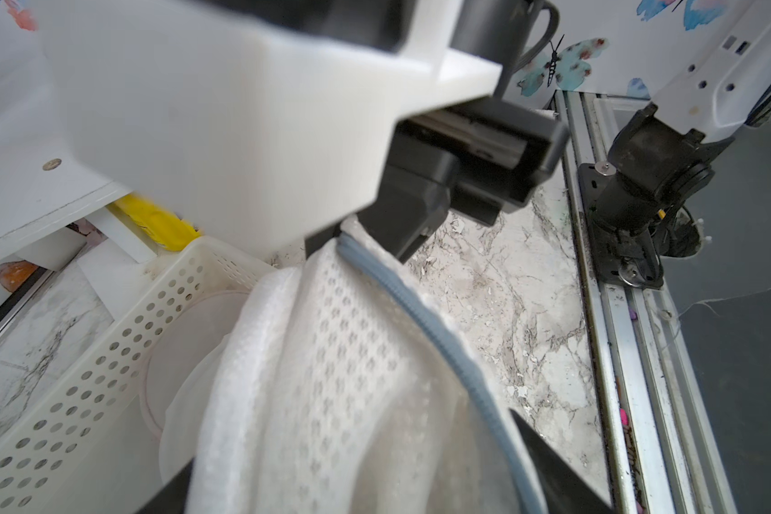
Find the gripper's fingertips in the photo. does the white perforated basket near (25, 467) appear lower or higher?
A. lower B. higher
A.
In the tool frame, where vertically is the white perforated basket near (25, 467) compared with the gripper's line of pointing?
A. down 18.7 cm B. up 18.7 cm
A.
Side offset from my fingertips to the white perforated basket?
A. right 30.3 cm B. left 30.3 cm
B.
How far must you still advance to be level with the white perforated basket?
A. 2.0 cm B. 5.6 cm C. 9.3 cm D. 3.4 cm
C.
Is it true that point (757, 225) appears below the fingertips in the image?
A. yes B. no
B.
